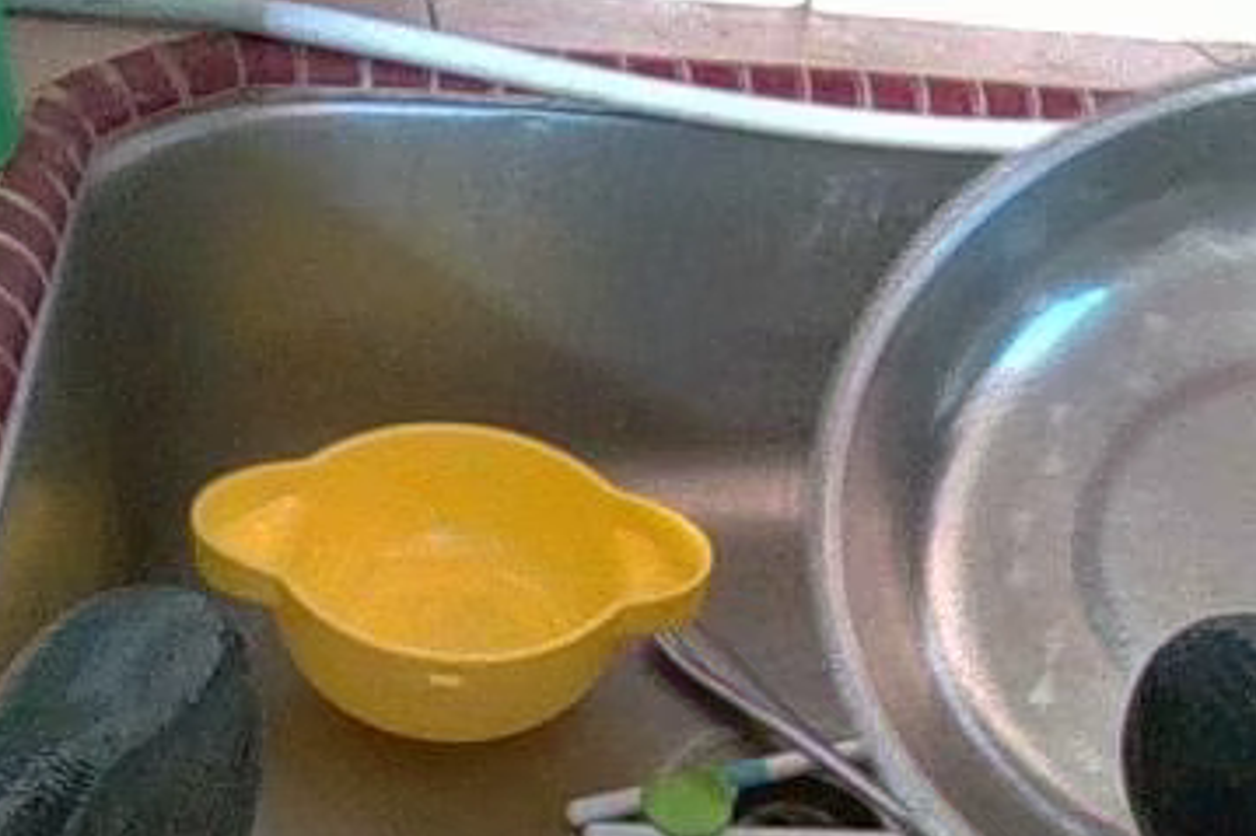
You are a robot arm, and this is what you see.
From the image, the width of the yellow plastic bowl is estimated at twelve centimetres.
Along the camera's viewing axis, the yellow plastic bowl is forty-one centimetres out.
